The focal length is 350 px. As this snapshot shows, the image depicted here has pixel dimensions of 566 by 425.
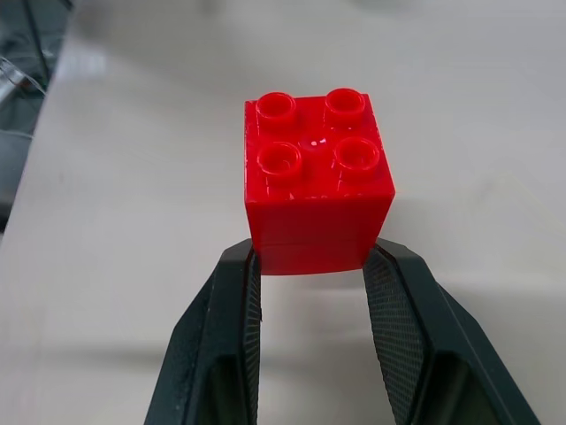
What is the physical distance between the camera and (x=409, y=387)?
0.07 metres

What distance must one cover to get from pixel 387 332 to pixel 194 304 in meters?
0.04

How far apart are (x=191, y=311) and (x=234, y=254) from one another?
2.1 cm

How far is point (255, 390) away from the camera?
6.7 centimetres

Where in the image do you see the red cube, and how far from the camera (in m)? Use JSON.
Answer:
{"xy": [317, 181], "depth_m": 0.078}

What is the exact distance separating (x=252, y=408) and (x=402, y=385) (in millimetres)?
29

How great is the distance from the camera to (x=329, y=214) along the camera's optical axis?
0.08 metres

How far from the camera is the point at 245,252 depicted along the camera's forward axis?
8.7cm

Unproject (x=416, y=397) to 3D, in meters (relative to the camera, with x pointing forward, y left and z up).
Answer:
(0.063, -0.025, -0.034)

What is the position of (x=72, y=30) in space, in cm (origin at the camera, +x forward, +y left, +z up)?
(21.4, 12.8, 11.2)

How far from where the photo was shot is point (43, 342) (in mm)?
121

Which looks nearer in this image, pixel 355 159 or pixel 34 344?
pixel 355 159

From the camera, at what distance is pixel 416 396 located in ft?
0.21

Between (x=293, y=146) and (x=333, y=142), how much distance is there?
0.45 inches

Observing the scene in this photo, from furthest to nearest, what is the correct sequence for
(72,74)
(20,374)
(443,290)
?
1. (72,74)
2. (20,374)
3. (443,290)

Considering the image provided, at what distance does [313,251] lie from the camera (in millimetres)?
90

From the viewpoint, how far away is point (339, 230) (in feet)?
0.27

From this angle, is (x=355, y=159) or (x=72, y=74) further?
(x=72, y=74)
